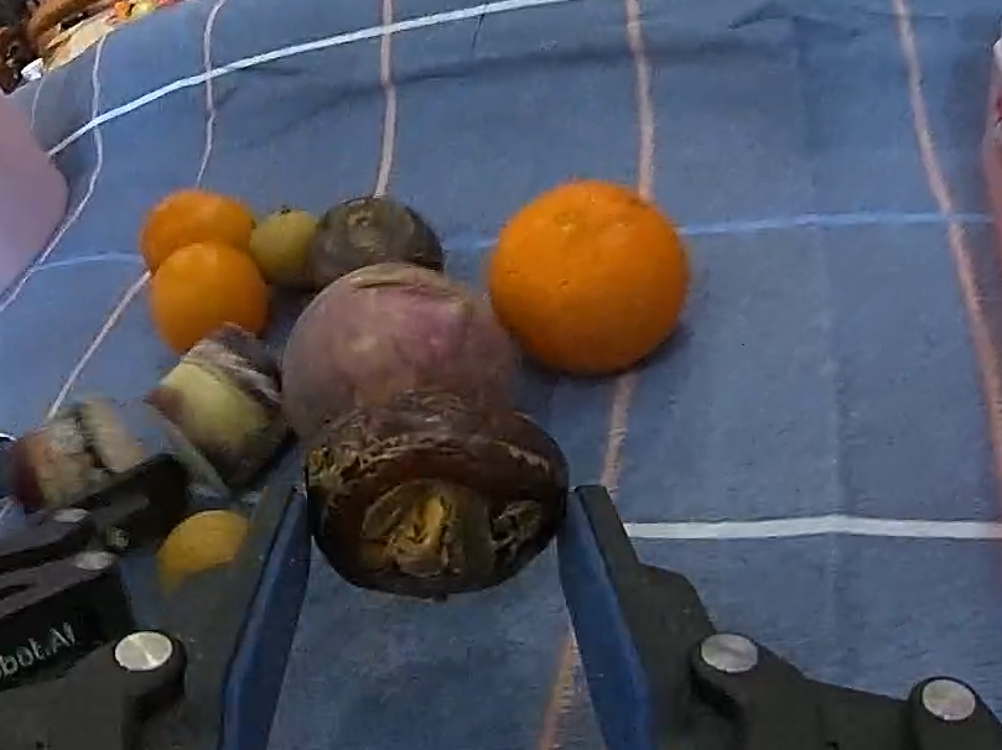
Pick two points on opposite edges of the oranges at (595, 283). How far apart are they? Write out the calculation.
Actual size ≈ 4.4 cm
Edges: (532, 200), (650, 355)
Apparent size = √((650 - 532)² + (355 - 200)²) = 195 px
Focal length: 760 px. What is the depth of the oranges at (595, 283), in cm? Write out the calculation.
Depth = focal length × actual size / apparent size = 760 × 4.4 / 195 = 17.1 cm
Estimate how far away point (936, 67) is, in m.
0.187
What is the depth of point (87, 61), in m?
0.361
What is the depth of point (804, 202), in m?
0.192
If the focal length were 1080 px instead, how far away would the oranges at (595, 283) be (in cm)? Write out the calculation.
Depth = focal length × actual size / apparent size = 1080 × 4.4 / 195 = 24.4 cm
